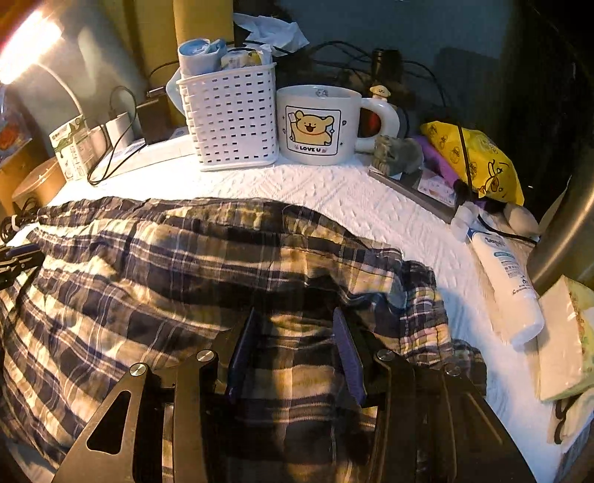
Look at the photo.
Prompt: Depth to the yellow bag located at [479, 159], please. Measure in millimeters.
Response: 168

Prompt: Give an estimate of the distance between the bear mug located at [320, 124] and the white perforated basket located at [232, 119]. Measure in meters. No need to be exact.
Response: 0.09

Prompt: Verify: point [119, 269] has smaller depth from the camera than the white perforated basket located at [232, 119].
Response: yes

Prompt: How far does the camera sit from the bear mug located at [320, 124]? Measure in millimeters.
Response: 206

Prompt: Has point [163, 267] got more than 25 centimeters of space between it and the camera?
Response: no

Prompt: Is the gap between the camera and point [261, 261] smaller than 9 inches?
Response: yes

